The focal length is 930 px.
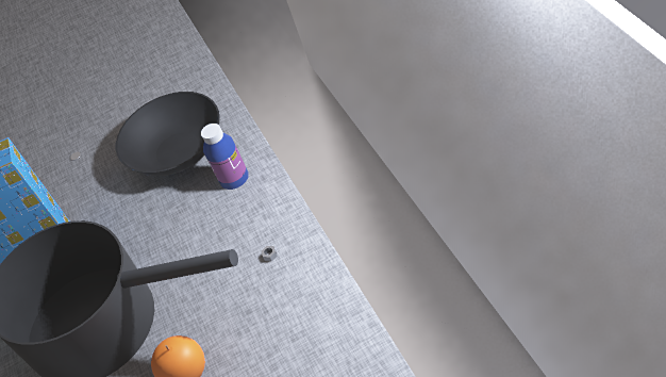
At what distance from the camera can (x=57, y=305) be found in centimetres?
136.6

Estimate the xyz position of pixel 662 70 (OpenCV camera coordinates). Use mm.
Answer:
(304, -109, 867)

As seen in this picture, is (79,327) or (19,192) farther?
(19,192)

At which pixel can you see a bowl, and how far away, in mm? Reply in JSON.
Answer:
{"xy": [166, 133], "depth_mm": 1551}

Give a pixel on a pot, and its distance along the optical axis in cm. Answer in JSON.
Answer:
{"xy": [70, 292], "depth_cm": 137.6}

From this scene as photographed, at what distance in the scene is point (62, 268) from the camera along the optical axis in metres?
1.369

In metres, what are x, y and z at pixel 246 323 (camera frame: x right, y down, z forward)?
(-0.118, 0.183, 1.265)

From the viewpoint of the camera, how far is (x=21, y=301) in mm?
1332

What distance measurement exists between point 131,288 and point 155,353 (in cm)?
10.3

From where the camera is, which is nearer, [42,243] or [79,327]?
[79,327]

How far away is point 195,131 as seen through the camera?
5.043 ft

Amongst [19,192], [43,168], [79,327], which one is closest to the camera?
[79,327]

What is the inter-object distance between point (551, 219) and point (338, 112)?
4.108ft

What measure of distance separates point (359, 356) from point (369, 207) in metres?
1.144

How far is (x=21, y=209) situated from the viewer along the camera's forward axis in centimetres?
133.3

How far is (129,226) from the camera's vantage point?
4.725 feet

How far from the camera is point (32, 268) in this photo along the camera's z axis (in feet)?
4.384

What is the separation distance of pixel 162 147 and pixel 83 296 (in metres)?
0.294

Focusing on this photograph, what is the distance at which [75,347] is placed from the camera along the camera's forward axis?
1.202 meters

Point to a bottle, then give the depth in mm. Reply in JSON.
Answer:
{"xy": [223, 158], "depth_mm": 1385}
